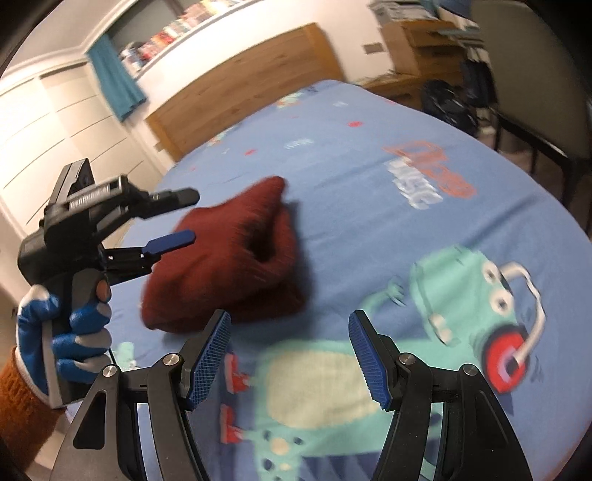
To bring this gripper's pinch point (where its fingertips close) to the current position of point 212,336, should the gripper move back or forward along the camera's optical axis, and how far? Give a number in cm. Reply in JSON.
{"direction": "back", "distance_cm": 3.9}

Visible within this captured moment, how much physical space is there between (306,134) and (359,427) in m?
0.71

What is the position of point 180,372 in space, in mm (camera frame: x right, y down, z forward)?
(-41, 43, 68)

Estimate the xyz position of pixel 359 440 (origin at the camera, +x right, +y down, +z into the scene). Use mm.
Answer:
(56, 158, 139)

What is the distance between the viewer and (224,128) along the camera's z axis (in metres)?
1.56

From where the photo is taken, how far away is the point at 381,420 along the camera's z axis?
14.2 cm

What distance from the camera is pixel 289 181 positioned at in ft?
1.52

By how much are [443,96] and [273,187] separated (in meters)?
1.42

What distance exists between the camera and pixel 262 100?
4.644 ft

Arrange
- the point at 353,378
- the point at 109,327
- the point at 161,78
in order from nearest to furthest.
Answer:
the point at 353,378 → the point at 109,327 → the point at 161,78

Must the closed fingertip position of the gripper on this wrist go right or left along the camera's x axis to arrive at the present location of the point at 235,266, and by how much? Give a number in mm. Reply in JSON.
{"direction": "left", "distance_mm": 56}

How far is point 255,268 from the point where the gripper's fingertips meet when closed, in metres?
0.10

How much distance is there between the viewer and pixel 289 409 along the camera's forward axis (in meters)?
0.18

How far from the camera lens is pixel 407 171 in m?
0.32

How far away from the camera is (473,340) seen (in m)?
0.14

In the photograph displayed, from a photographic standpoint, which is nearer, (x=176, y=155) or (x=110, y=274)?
(x=110, y=274)

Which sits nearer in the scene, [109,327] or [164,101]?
[109,327]

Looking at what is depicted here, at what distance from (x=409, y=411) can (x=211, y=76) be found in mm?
1917

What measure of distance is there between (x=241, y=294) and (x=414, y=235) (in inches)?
8.07

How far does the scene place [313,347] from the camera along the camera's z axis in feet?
0.70

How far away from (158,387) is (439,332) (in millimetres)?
209

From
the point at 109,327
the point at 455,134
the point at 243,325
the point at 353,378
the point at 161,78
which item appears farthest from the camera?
the point at 161,78

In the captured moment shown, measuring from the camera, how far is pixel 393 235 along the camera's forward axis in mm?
255

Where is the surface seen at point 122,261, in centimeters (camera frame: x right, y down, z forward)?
(-16.9, 0.9, 18.2)

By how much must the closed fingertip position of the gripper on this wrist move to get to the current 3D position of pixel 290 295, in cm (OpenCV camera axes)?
(-0.3, 0.9, 12.0)

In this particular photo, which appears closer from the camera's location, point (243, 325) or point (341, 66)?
point (243, 325)

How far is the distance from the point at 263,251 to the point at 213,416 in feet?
0.69
